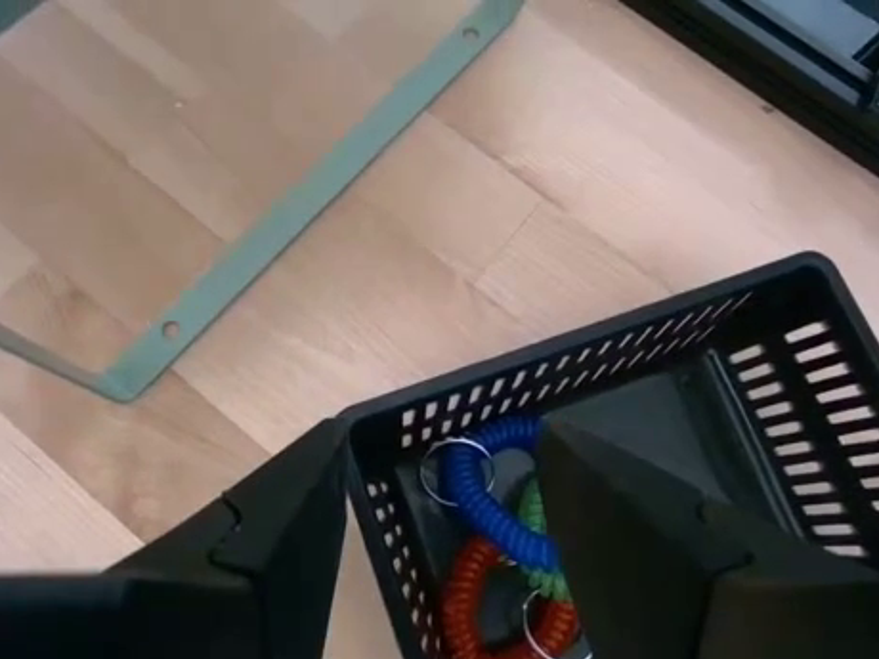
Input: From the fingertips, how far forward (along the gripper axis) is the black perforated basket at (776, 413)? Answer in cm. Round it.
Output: 9
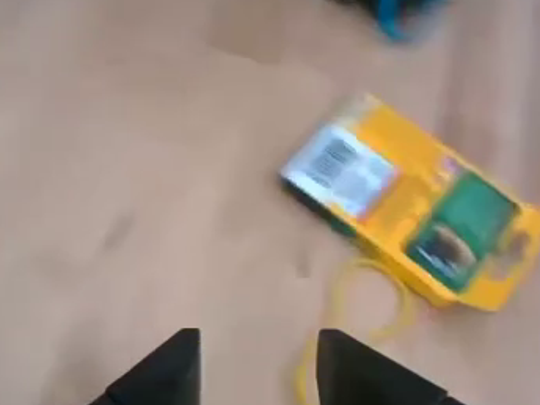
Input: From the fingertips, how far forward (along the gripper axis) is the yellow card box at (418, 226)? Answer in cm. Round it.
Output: 14
